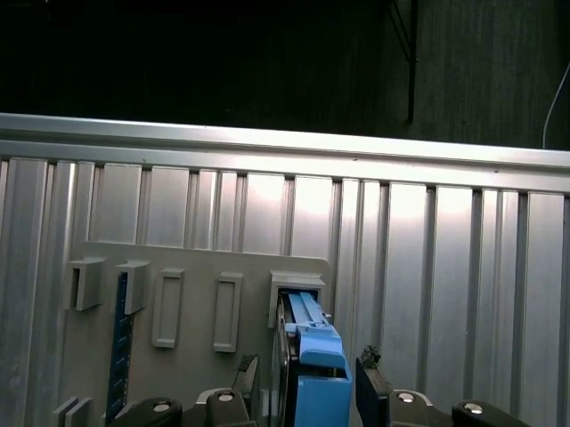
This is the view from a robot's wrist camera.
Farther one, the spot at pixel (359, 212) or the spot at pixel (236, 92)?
The spot at pixel (236, 92).
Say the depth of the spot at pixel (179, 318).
Roughly 276 mm.
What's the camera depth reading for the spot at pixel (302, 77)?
Roughly 1136 mm.
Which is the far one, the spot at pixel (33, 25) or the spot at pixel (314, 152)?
The spot at pixel (33, 25).
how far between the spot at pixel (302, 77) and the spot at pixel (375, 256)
Roughly 972 mm.
